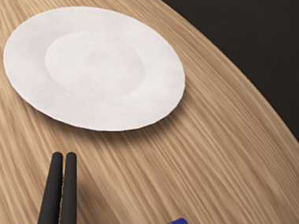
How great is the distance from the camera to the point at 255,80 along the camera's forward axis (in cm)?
38.6

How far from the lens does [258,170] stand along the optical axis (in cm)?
22.7

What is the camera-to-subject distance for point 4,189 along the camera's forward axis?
12.9cm

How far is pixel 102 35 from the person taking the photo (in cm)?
26.1

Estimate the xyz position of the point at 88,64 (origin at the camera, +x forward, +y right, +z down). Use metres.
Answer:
(0.223, -0.061, -0.048)

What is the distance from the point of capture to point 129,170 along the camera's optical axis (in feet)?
0.576

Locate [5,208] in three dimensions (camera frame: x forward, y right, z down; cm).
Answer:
(12.2, -9.2, 6.6)

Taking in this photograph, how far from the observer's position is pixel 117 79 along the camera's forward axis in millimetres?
224

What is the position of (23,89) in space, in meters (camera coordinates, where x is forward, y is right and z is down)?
(0.164, -0.100, -0.018)

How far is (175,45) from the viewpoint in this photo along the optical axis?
1.015ft

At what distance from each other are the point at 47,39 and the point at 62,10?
0.055 meters

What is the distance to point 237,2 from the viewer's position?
357 millimetres

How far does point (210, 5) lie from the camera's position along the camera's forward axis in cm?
40.0
